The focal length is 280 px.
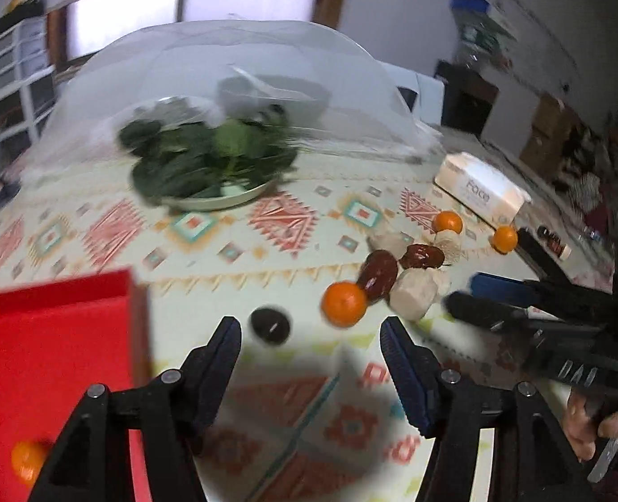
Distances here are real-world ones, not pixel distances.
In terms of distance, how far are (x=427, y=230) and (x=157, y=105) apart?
0.433 m

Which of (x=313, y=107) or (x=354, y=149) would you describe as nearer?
(x=313, y=107)

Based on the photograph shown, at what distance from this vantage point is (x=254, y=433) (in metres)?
0.138

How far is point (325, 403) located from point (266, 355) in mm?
52

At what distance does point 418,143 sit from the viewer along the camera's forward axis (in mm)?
397

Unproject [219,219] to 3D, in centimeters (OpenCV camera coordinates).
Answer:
(-8.9, -3.1, 26.2)

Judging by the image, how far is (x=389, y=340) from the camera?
0.093 meters

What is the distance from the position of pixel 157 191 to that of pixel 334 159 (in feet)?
0.836

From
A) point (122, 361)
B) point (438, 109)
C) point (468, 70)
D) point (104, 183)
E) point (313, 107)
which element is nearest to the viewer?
point (122, 361)

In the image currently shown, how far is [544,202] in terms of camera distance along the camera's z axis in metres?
0.492

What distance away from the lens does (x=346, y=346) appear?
191mm

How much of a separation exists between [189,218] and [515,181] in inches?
27.67

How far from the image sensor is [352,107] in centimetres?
38.2

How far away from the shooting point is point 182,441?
0.052m

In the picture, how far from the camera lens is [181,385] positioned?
0.070 m

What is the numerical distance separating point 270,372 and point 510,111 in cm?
254.6

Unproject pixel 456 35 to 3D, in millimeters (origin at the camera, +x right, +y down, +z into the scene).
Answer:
(885, -1301, 1086)

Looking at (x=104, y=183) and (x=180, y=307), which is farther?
(x=104, y=183)

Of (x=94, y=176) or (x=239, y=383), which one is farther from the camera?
(x=94, y=176)

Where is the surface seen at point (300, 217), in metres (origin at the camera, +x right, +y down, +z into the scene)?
(-0.009, -0.034, 0.282)

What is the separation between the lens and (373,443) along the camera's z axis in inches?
5.58

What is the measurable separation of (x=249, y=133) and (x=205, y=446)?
0.280 metres

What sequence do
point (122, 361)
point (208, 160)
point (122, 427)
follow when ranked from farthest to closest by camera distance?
point (208, 160) → point (122, 361) → point (122, 427)
